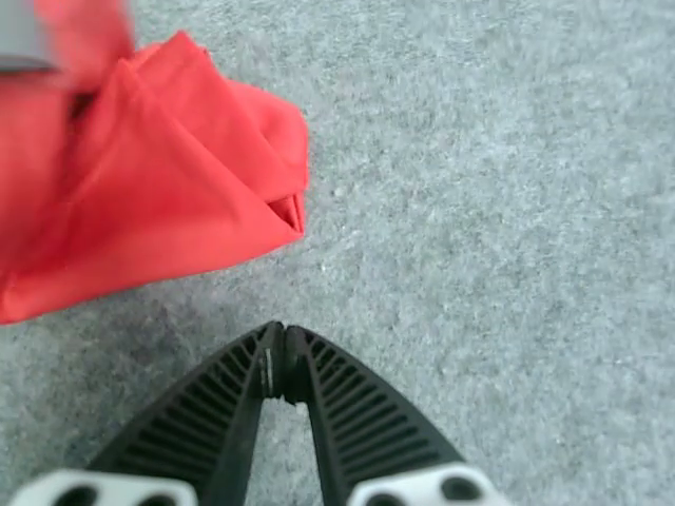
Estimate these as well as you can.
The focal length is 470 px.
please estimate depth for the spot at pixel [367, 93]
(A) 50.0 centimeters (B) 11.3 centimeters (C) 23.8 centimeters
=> (C) 23.8 centimeters
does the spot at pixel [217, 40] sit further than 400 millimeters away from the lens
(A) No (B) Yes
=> (A) No
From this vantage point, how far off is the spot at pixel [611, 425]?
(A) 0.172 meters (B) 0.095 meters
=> (A) 0.172 meters
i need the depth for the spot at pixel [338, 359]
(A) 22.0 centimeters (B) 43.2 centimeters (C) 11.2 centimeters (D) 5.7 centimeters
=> (C) 11.2 centimeters
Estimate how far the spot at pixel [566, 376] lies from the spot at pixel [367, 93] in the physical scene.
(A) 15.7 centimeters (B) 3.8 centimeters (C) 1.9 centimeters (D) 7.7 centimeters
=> (A) 15.7 centimeters
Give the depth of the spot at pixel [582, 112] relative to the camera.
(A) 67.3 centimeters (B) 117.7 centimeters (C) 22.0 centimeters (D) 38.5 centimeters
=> (C) 22.0 centimeters
